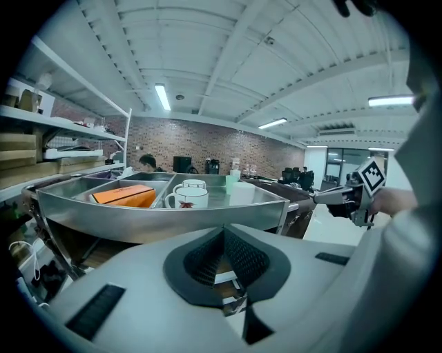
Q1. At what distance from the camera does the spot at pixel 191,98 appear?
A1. about 96.9 inches

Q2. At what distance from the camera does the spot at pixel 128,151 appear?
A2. about 103.6 inches

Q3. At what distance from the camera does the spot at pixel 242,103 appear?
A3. about 103.4 inches

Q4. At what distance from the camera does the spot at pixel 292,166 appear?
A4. about 206.9 inches

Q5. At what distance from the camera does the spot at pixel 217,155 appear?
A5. about 147.9 inches

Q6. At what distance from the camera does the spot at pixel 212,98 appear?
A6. about 90.2 inches

